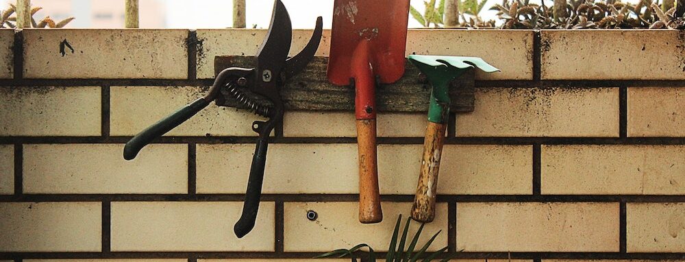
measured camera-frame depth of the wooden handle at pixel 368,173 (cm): 69.1
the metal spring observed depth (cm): 69.7
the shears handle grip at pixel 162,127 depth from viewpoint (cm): 66.3
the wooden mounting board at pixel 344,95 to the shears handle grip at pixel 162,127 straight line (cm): 16.9
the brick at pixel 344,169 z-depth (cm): 74.1
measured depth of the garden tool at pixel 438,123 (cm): 70.0
